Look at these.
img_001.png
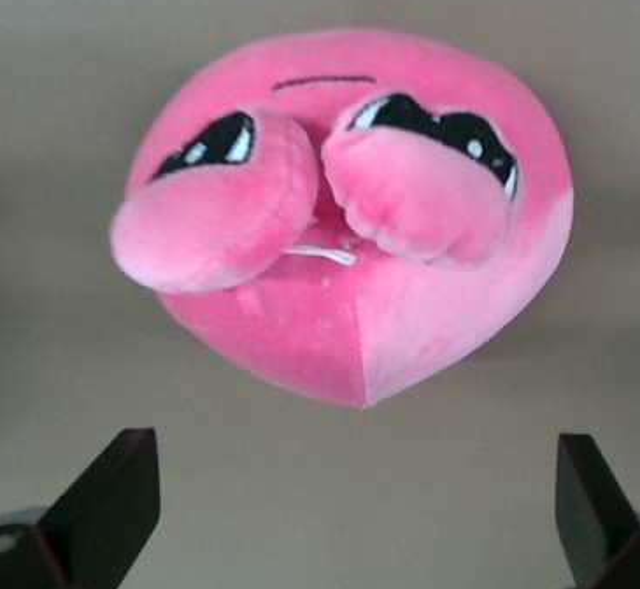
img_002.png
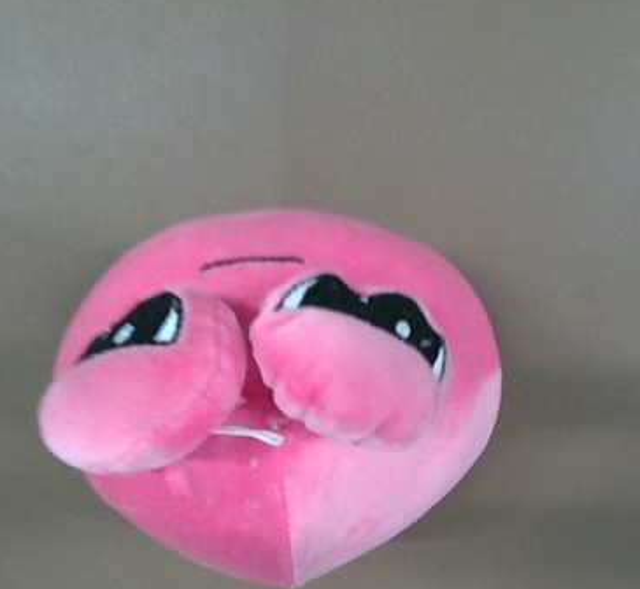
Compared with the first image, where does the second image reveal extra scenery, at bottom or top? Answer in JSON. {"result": "top"}
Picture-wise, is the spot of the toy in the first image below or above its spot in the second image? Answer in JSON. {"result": "above"}
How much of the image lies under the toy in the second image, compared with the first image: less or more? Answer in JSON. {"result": "less"}
